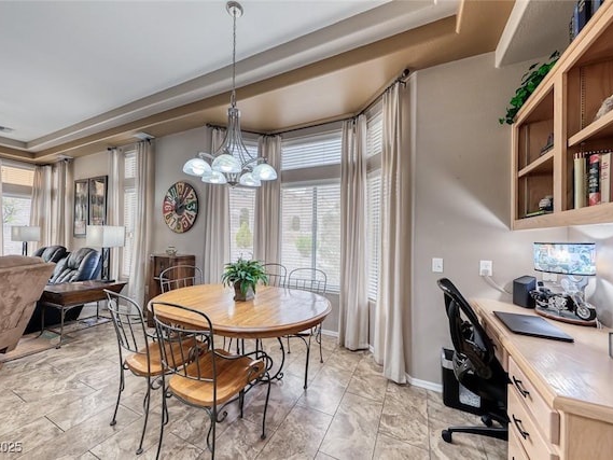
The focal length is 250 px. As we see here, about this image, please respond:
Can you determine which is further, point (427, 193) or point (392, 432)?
point (427, 193)

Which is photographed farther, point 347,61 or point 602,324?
point 347,61

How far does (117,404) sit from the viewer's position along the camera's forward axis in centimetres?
184

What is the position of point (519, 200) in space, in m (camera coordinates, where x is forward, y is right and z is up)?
(1.96, 1.64, 0.22)

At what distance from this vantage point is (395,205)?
8.04 feet

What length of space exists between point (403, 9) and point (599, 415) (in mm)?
2594

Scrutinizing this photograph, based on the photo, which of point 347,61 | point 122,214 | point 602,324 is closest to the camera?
point 602,324

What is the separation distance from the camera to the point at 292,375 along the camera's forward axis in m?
2.48

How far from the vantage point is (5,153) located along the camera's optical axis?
528cm

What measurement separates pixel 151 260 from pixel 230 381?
2.66 metres

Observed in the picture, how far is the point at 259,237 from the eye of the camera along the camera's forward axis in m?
3.78

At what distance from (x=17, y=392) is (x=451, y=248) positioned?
3.88 meters

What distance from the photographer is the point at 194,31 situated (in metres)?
2.36

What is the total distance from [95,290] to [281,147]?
10.4 ft

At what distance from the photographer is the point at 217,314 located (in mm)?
1764

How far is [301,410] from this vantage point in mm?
1979

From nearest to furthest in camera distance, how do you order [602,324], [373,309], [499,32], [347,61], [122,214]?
1. [602,324]
2. [499,32]
3. [347,61]
4. [373,309]
5. [122,214]

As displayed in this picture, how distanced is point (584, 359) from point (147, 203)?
16.2 feet

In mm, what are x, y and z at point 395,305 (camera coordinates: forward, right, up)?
(2365, 829, -699)

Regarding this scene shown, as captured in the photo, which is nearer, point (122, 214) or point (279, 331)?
point (279, 331)

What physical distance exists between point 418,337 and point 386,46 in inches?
101

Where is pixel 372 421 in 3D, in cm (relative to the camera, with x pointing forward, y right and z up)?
(187, 48, -140)

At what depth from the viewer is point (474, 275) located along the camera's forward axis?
83.9 inches
